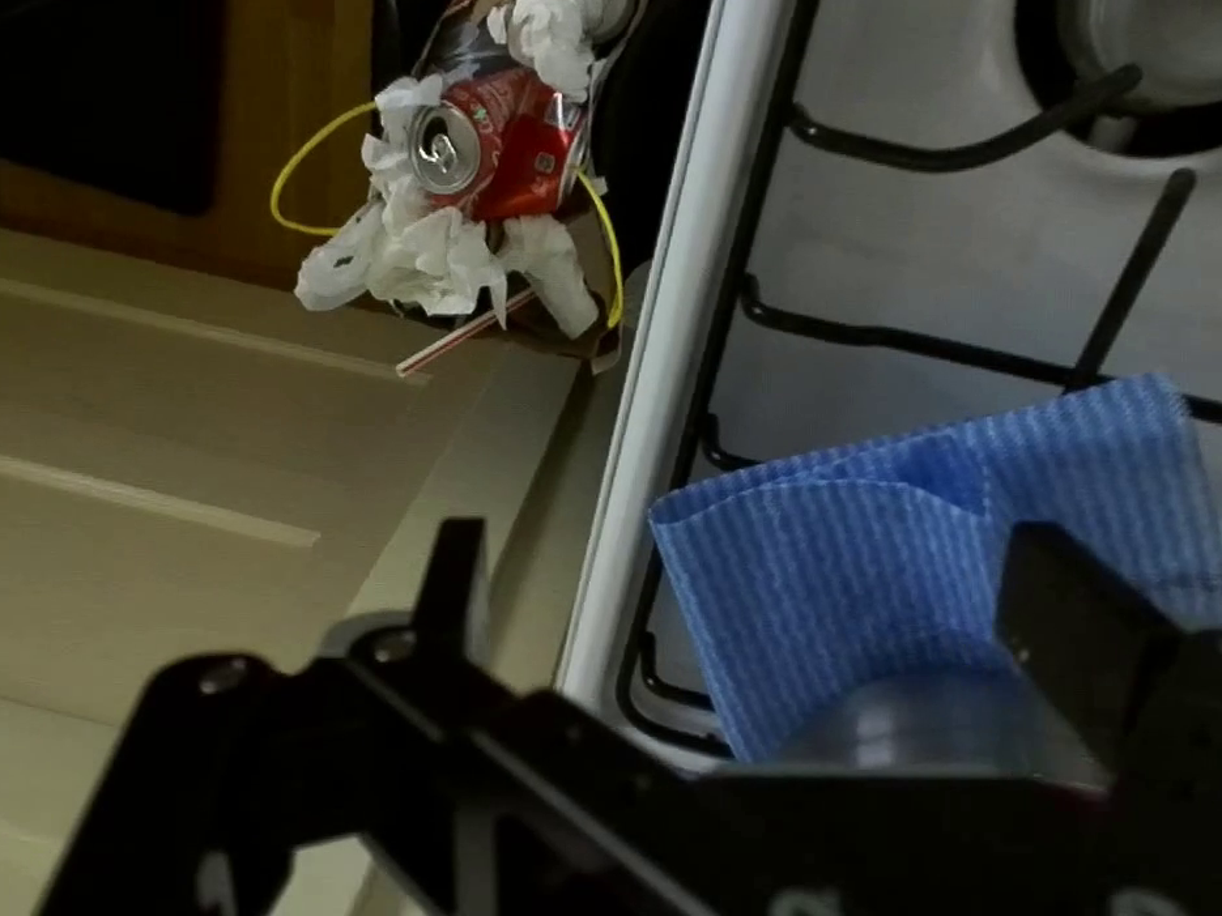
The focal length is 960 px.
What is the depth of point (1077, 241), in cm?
32.5
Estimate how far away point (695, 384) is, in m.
0.367
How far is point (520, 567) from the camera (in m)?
0.819
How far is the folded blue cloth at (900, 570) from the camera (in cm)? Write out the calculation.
Real size ~ 17.7 cm
Edge pixels: (688, 632), (1205, 482)
Size in the image = sqrt((1205 - 688)**2 + (632 - 482)**2) = 538 px
Depth = focal length * real size / size in the image = 960 * 17.7 / 538 = 31.6 cm
